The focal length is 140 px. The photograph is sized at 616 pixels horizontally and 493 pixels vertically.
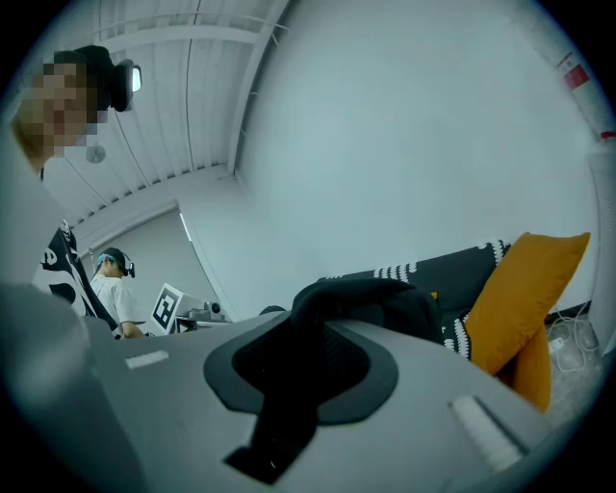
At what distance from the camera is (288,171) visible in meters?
1.48

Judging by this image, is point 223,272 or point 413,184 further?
point 223,272

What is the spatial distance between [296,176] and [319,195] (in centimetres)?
35.2

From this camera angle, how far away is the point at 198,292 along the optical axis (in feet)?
6.43

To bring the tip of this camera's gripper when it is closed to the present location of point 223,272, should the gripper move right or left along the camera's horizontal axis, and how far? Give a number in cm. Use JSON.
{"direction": "left", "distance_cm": 125.0}

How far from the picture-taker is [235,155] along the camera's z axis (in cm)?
214.3

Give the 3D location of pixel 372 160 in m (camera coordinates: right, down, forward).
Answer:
(0.438, -0.550, 0.833)

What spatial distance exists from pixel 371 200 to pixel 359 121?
54.8 cm

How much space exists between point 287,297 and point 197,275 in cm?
151.8

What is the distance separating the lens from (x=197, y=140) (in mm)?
1601

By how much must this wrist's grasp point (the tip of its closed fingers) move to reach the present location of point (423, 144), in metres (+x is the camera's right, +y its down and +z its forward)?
(0.643, -0.589, 0.462)

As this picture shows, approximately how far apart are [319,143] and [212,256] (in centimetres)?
211.0

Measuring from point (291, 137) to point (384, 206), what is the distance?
108.1 cm

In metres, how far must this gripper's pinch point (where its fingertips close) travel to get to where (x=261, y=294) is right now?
2.34

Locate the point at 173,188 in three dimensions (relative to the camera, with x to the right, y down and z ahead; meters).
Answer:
(-2.266, -0.961, 1.915)

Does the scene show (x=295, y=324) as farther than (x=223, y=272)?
No

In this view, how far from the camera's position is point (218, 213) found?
2236 millimetres

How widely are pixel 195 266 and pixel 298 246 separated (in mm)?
1732

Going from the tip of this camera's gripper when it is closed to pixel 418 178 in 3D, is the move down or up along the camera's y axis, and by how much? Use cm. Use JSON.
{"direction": "up", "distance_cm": 42.6}

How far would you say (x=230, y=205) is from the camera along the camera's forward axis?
2.37 meters

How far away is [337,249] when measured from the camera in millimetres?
1372

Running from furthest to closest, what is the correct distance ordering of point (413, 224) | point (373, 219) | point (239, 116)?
point (239, 116) → point (373, 219) → point (413, 224)

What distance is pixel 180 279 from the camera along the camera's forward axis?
1.88m

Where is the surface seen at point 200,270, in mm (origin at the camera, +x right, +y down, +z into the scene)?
(-1694, 424, 2051)

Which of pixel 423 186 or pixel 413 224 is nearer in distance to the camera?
pixel 423 186

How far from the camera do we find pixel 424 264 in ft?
2.51

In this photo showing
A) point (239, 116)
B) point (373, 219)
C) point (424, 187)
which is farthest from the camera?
point (239, 116)
